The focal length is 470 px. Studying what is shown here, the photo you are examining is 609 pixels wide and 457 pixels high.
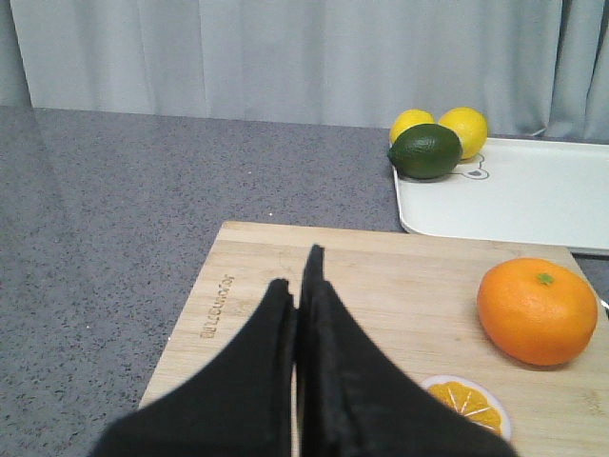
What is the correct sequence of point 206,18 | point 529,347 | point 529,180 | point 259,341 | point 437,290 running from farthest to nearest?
point 206,18 → point 529,180 → point 437,290 → point 529,347 → point 259,341

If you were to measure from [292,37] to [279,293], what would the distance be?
628 mm

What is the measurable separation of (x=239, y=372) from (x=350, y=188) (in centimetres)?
49.5

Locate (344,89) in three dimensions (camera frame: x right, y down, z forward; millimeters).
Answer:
(60, -181, 713)

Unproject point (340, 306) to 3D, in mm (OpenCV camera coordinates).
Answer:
(8, 22, 104)

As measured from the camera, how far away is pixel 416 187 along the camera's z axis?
22.27 inches

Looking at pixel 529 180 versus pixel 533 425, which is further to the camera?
pixel 529 180

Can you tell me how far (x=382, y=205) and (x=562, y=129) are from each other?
372mm

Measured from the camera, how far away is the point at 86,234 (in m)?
0.468

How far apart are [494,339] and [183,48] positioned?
59.2 cm

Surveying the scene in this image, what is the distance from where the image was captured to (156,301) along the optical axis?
0.388m

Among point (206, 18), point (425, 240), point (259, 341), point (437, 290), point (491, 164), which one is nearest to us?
point (259, 341)

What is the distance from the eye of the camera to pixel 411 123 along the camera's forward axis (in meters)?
0.614

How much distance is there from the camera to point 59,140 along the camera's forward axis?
66.7 cm

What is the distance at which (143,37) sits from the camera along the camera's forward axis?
0.702 meters

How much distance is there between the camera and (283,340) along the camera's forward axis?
9.5cm

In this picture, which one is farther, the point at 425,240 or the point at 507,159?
the point at 507,159

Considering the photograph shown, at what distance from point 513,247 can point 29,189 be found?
52.6 cm

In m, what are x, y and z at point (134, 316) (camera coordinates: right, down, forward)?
(-0.135, 0.087, 0.373)

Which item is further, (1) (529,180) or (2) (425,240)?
(1) (529,180)

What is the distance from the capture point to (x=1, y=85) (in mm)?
760

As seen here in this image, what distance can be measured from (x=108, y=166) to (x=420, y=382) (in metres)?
0.470

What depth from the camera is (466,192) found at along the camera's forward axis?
21.89 inches
